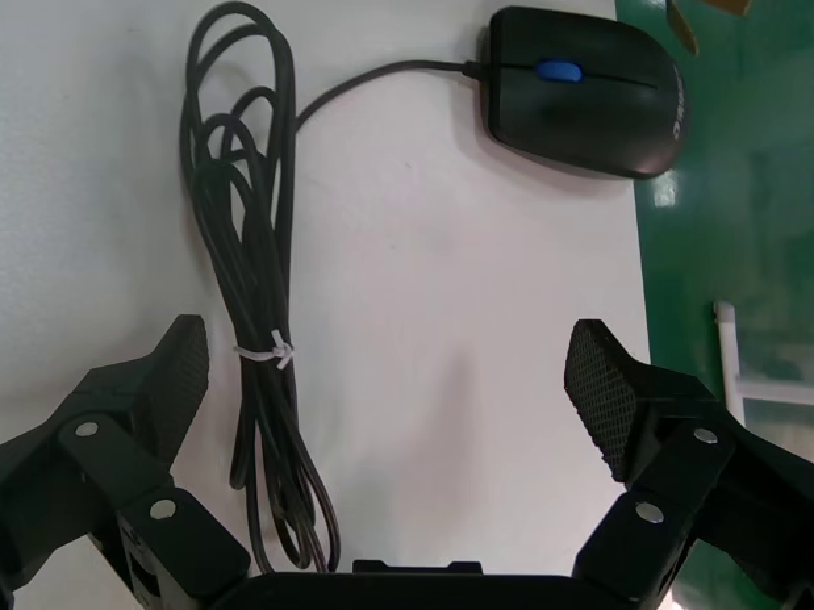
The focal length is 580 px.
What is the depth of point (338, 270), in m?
0.198
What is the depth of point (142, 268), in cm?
16.7
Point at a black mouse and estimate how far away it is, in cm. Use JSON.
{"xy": [587, 107], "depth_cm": 22.6}
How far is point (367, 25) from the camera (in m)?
0.201
